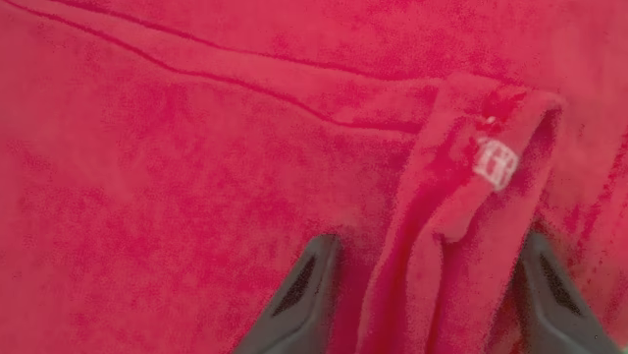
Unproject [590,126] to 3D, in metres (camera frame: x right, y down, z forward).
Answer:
(0.061, -0.011, 0.097)

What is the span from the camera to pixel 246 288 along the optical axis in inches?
4.63

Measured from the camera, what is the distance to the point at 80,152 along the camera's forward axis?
5.31 inches

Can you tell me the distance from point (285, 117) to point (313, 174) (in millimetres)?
15

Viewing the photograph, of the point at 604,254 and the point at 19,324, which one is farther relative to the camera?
the point at 19,324

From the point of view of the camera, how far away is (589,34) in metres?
0.10

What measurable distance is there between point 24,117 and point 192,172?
1.88 inches

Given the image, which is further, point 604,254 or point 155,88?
point 155,88

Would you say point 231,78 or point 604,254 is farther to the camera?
point 231,78

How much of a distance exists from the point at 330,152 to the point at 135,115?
5.2 centimetres

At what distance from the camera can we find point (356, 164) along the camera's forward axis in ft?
0.36

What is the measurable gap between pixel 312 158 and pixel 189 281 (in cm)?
4.1

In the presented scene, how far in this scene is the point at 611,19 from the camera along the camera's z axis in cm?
9.6

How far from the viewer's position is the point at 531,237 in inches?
3.67

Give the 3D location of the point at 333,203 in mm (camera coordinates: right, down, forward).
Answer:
(5, 6, 113)

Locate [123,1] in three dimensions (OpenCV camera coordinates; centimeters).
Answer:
(-5.1, -4.8, 14.2)

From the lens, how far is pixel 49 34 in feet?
0.47

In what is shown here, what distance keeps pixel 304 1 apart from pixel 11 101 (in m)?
0.08

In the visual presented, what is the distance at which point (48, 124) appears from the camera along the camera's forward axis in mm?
137

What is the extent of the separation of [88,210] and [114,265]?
1.6cm

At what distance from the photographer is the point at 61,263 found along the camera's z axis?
0.440 ft
